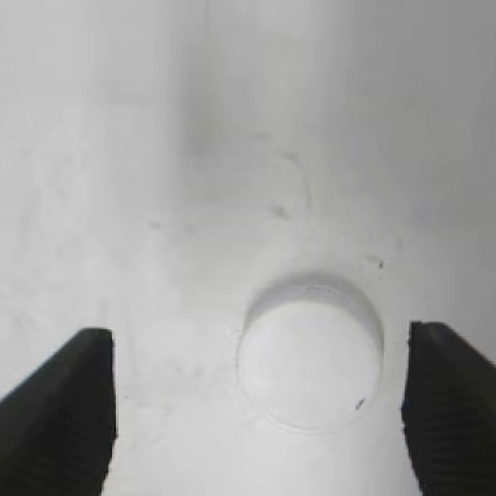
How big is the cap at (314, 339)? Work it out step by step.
Real span ≈ 4.5 cm
Endpoints: (293, 426), (331, 274)
Span in the image = √((331 − 293)² + (426 − 274)²) = 157 px
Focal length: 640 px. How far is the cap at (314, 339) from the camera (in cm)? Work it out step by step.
Depth = focal length × real span / span in the image = 640 × 4.5 / 157 = 18.3 cm
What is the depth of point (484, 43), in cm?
15.4
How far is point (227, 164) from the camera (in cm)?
17.2
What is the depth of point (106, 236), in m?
0.183
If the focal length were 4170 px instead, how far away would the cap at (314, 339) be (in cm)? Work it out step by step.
Depth = focal length × real span / span in the image = 4170 × 4.5 / 157 = 119.5 cm
